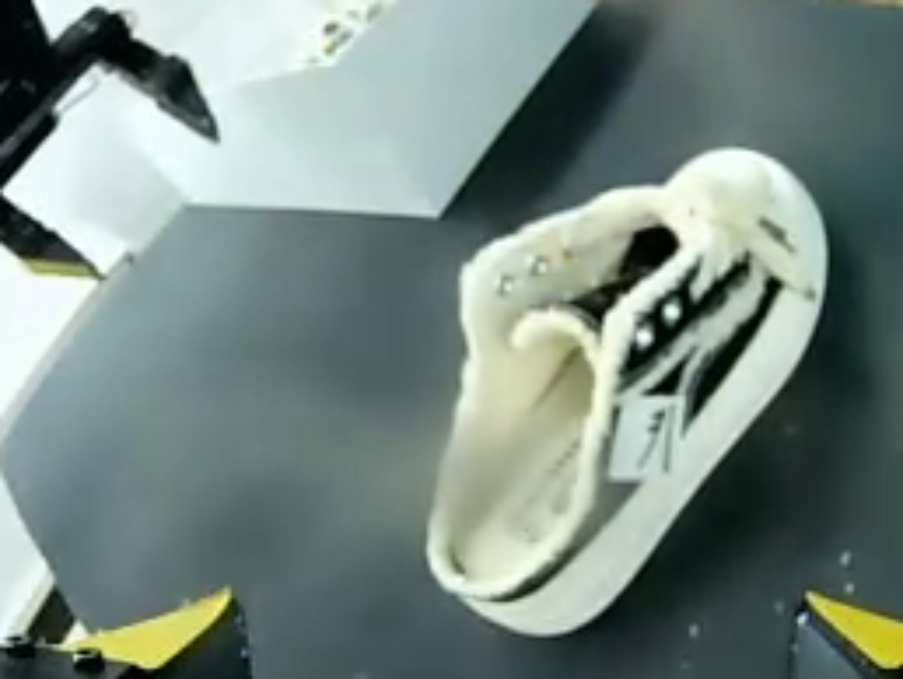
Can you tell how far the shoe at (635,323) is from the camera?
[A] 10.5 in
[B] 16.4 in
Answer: A
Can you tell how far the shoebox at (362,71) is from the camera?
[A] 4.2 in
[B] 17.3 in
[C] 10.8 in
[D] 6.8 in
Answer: B
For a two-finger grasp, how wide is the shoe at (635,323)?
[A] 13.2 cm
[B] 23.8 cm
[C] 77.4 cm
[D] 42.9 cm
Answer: A
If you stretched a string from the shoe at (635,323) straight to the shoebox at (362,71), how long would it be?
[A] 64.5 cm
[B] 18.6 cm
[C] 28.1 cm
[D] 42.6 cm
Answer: C
